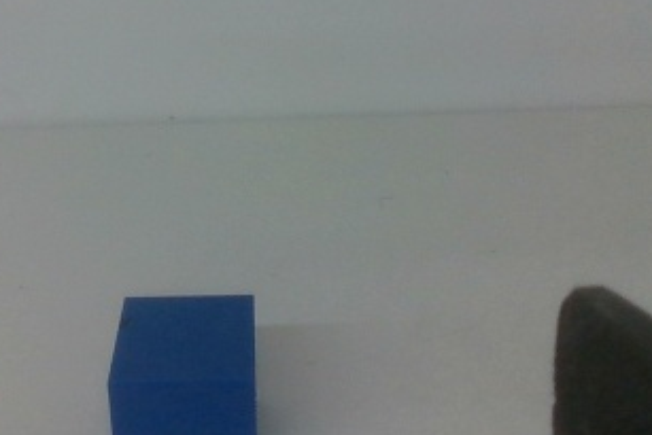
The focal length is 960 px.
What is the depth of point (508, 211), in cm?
52.9
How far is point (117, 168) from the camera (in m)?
0.593
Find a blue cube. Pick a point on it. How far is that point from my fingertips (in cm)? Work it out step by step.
Where the fingertips would meet: at (270, 372), depth ≈ 11.9 cm
Blue cube: at (187, 393), depth ≈ 32.0 cm
Forward = object depth − fingertip depth = 32.0 − 11.9 = 20.1 cm
Right of the fingertips ≈ -2.1 cm
Down from the fingertips ≈ 5.9 cm
Straight-line distance = √(forward² + right² + down²) = √(20.1² + (-2.1)² + 5.9²) = 21.1 cm
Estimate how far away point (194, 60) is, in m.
0.630
